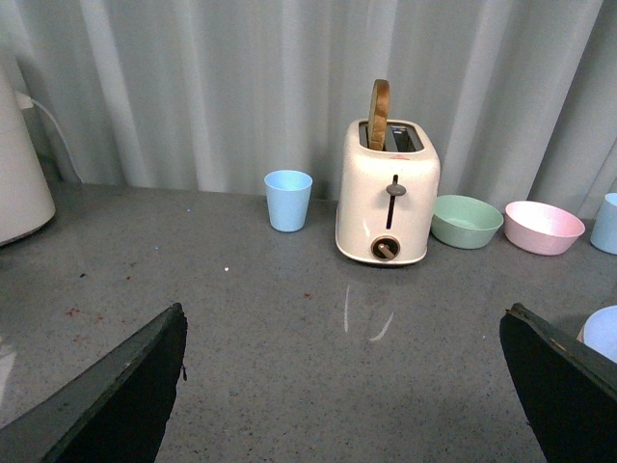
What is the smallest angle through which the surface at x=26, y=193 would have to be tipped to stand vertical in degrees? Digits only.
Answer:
3
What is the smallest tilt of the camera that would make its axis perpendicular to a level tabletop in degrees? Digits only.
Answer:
60
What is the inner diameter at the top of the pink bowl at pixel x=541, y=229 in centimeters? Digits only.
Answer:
12.0
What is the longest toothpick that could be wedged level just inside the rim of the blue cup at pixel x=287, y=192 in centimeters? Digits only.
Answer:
7.4
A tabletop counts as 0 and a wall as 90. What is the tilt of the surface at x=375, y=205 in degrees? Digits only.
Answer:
87
